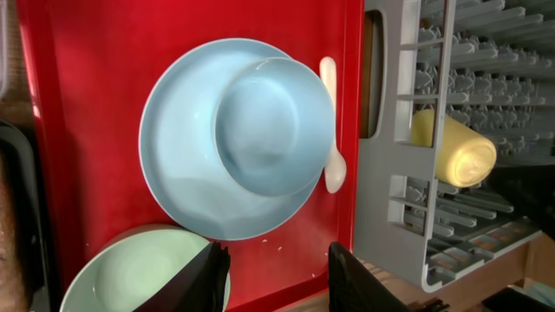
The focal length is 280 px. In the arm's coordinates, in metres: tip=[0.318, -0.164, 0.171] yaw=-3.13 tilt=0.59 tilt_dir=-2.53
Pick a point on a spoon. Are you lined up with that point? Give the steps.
Spoon: at (336, 165)
Going straight down, the gripper lands at: (178, 170)
Offset right in the picture ≈ 0.178 m
Offset up in the picture ≈ -0.010 m
Picture right, in the arm's axes = (cos(yaw), sin(yaw)) = (cos(-3.13), sin(-3.13)) = (-1.000, -0.012)
Picture up, in the arm's axes = (-sin(yaw), cos(yaw)) = (0.012, -1.000)
Move = offset right × picture right + offset up × picture up = 0.178 × (-1.000, -0.012) + (-0.010) × (0.012, -1.000) = (-0.178, 0.008) m
New position = tip + move = (0.318, -0.164) + (-0.178, 0.008) = (0.140, -0.156) m
Distance to move = √((-0.178)² + 0.008²) = 0.178 m
Lined up (within 0.02 m)? 0.178 ≥ 0.02, so no
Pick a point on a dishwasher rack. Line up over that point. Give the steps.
Dishwasher rack: at (465, 50)
Going straight down, the gripper lands at: (178, 170)
Offset right in the picture ≈ 0.282 m
Offset up in the picture ≈ 0.120 m
Picture right, in the arm's axes = (cos(yaw), sin(yaw)) = (cos(-3.13), sin(-3.13)) = (-1.000, -0.012)
Picture up, in the arm's axes = (-sin(yaw), cos(yaw)) = (0.012, -1.000)
Move = offset right × picture right + offset up × picture up = 0.282 × (-1.000, -0.012) + 0.120 × (0.012, -1.000) = (-0.281, -0.123) m
New position = tip + move = (0.318, -0.164) + (-0.281, -0.123) = (0.037, -0.287) m
Distance to move = √((-0.281)² + (-0.123)²) = 0.307 m
Lined up before moving (within 0.02 m)? 0.307 ≥ 0.02, so no
